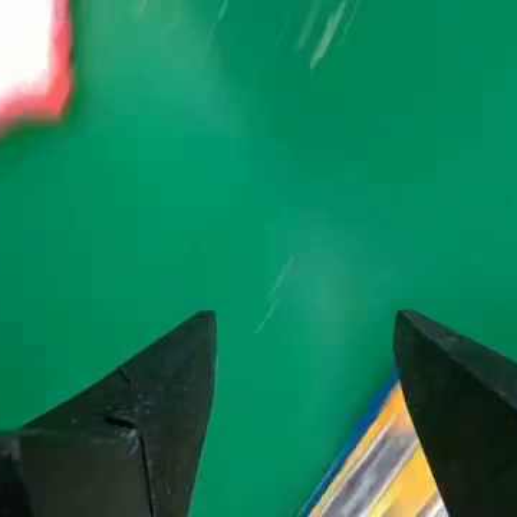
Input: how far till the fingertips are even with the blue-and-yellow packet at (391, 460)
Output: Approx. 5.4 cm.
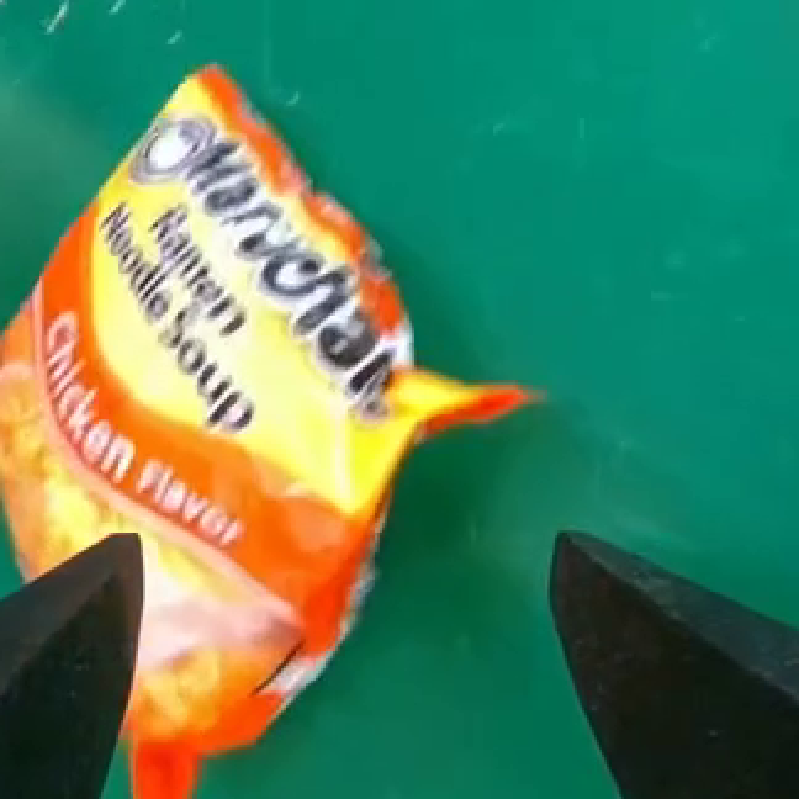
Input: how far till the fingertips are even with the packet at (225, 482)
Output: Approx. 3.2 cm.
